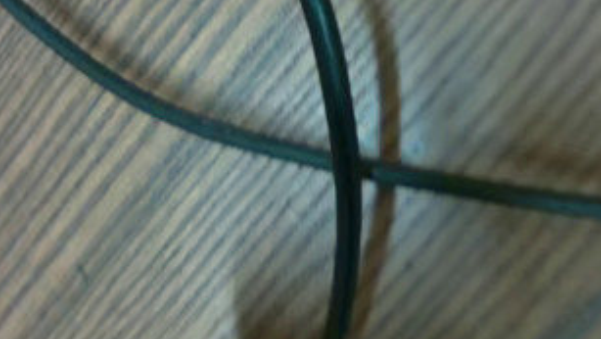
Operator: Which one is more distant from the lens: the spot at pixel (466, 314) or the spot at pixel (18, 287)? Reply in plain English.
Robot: Between the spot at pixel (18, 287) and the spot at pixel (466, 314), the one that lies farther from the camera is the spot at pixel (18, 287).
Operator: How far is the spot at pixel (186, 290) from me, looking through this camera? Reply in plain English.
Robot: The distance between the camera and the spot at pixel (186, 290) comes out to 14.9cm.
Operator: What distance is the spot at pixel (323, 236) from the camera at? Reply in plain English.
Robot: The spot at pixel (323, 236) appears at a camera distance of 14.0cm.
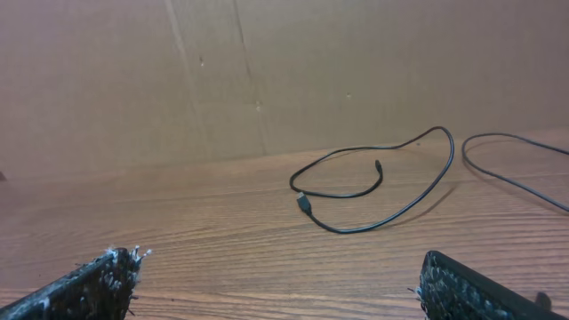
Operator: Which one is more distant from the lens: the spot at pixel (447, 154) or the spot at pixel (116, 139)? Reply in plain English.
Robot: Between the spot at pixel (116, 139) and the spot at pixel (447, 154), the one that lies farther from the camera is the spot at pixel (116, 139).
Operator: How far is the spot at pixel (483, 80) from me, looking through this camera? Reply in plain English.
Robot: The distance between the camera and the spot at pixel (483, 80) comes out to 52.6cm.
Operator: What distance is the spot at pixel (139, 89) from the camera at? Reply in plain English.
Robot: The spot at pixel (139, 89) appears at a camera distance of 65.8cm.
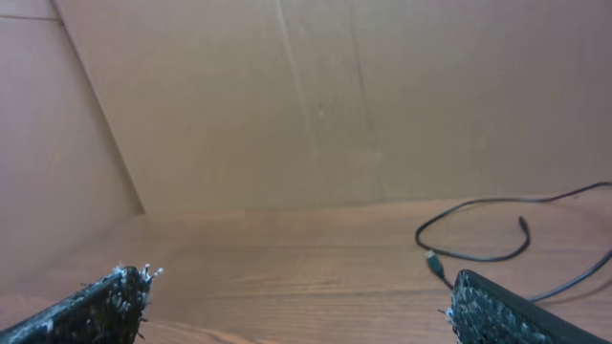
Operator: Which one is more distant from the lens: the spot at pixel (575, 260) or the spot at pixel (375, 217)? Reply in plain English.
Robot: Between the spot at pixel (375, 217) and the spot at pixel (575, 260), the one that lies farther from the camera is the spot at pixel (375, 217).
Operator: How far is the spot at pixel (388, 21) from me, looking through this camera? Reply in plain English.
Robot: The distance between the camera and the spot at pixel (388, 21) comes out to 54.9cm.
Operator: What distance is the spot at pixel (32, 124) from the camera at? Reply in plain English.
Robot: The spot at pixel (32, 124) appears at a camera distance of 85.6cm.
